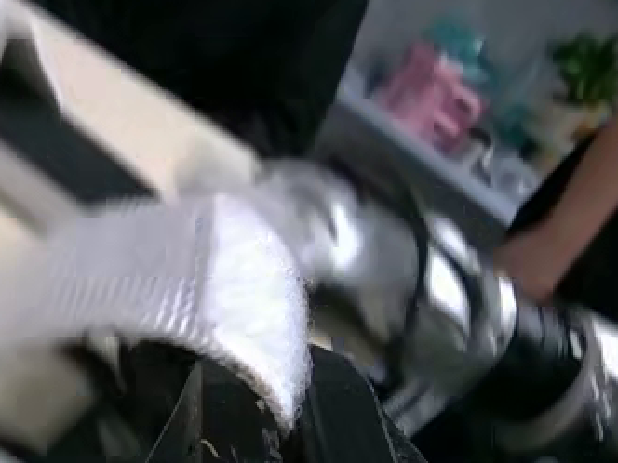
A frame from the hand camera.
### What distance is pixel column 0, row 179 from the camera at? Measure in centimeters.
38.1

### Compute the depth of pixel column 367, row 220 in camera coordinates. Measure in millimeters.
272

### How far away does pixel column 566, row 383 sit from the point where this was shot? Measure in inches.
12.8

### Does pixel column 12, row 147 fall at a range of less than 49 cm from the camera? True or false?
True.

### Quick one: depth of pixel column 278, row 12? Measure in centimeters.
89.2

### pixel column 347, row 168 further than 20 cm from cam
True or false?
True.

